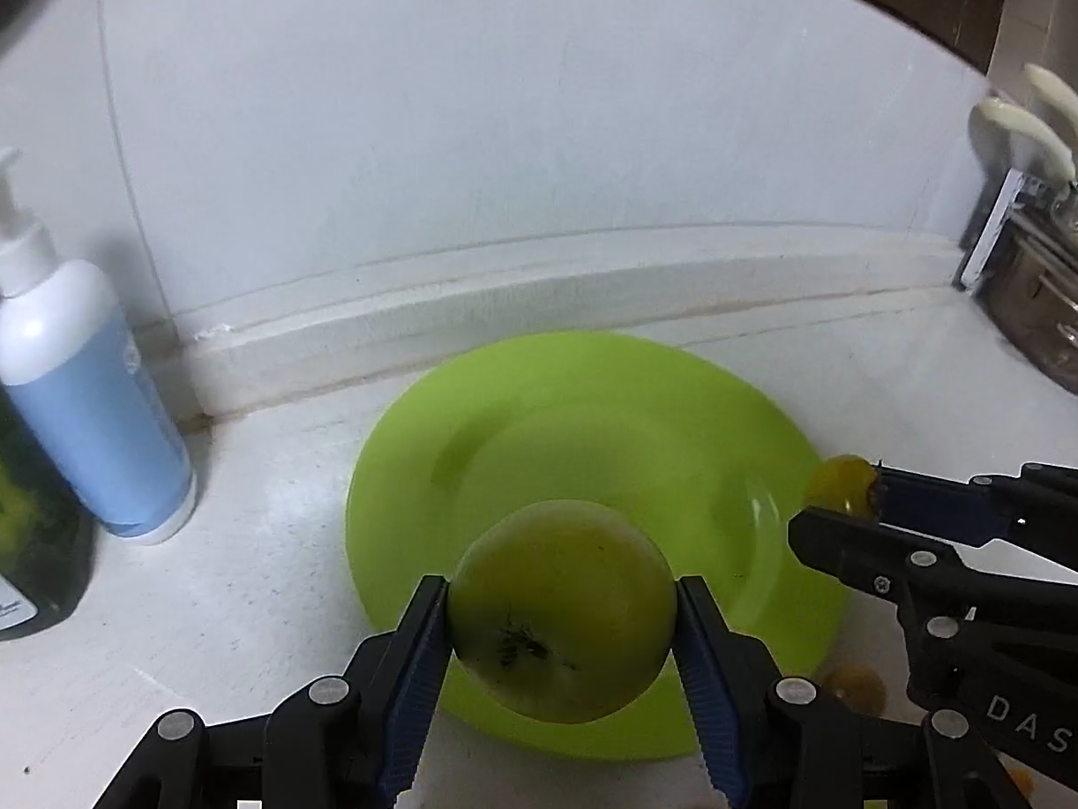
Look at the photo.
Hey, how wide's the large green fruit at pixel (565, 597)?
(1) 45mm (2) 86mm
(1)
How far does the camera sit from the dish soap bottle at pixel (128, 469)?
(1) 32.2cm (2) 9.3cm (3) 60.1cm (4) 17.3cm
(4)
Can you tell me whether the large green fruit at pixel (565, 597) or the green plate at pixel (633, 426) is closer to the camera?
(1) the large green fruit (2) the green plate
(1)
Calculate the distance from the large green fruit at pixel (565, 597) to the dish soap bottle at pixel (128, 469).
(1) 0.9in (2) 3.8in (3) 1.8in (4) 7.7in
(4)
